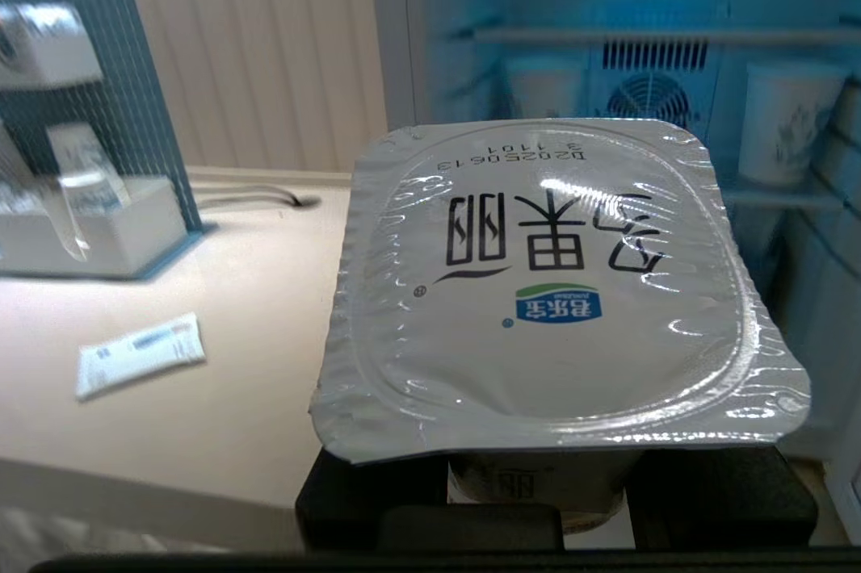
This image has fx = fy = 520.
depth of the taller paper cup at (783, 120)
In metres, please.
0.410 metres
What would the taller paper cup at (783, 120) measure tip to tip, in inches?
3.8 inches
